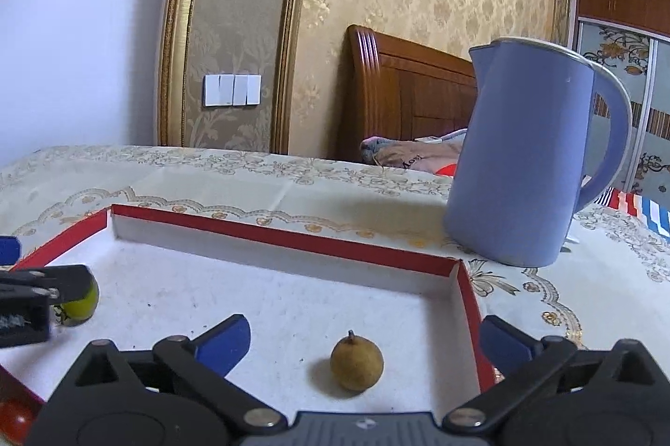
Do you think the brown longan or the blue kettle is closer to the camera?
brown longan
Tell me how wide the brown longan is. Use centimetres.
2.9
What's the spatial distance between the brown longan at pixel (357, 361) and the blue kettle at pixel (529, 147) in centimetres?
26.4
